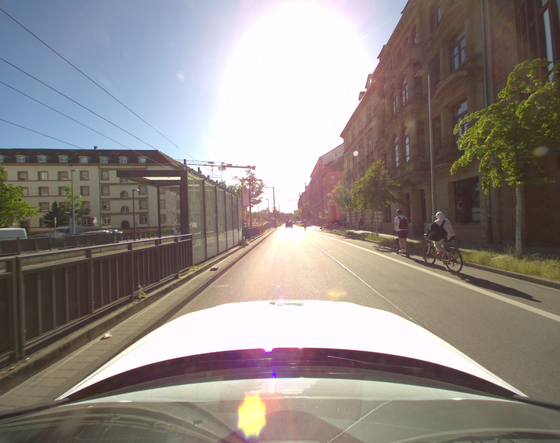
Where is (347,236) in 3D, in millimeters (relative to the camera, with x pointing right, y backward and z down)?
(6208, -20462, 1602)

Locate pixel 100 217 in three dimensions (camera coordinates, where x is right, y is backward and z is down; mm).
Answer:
(-38670, -44190, -628)

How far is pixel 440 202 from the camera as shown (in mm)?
13608

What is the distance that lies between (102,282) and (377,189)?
16.0 m

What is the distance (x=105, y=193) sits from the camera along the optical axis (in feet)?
146

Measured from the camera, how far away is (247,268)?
22.5 feet

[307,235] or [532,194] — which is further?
[307,235]

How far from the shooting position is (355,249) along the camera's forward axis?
11.2m

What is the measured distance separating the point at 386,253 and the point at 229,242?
7.28 meters

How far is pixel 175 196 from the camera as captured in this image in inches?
1892

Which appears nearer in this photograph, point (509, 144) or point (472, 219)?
point (509, 144)

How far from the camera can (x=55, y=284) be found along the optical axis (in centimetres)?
232

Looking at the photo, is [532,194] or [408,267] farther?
[532,194]

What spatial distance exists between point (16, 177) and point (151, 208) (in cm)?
2610

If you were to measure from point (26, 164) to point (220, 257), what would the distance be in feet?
203

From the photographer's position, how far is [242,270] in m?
6.63

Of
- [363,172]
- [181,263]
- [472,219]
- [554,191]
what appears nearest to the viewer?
[181,263]

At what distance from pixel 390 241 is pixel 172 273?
12388 millimetres

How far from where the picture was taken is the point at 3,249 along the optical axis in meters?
10.5

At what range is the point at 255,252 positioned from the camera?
1054 centimetres

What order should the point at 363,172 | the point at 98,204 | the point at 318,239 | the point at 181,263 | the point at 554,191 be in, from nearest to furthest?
the point at 181,263 < the point at 554,191 < the point at 318,239 < the point at 363,172 < the point at 98,204

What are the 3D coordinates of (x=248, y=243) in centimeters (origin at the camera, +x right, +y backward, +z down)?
(-217, -1272, 139)

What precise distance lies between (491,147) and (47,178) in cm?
6648
